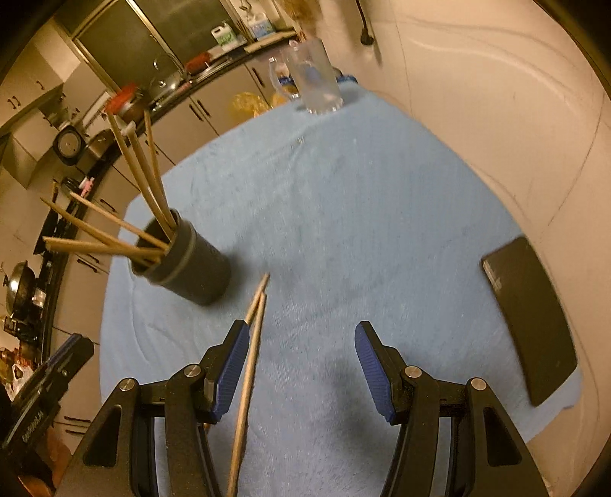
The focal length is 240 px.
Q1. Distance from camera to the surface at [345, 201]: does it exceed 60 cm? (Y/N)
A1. N

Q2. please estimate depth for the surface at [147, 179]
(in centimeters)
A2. 16.1 cm

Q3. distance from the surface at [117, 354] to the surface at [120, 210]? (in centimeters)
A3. 124.7 cm

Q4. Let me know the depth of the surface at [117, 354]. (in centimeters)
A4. 29.9 cm

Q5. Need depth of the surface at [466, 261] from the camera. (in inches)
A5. 7.5 in

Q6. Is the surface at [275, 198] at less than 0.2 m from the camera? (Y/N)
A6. N

